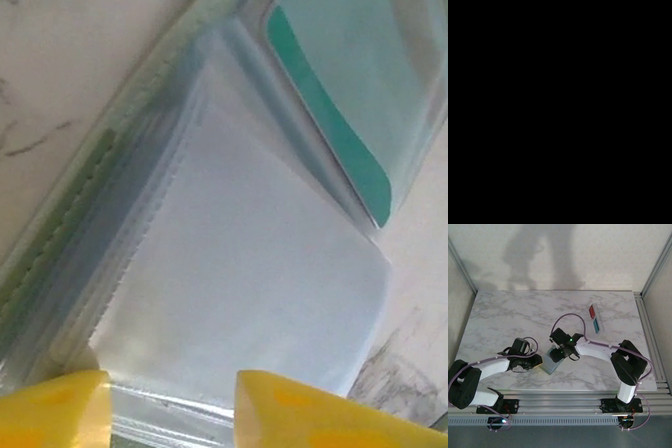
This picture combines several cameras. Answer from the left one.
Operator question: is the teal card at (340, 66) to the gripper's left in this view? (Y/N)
N.
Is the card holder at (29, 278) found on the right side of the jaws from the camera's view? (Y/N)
N.
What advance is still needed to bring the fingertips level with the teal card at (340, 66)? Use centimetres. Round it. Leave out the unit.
5
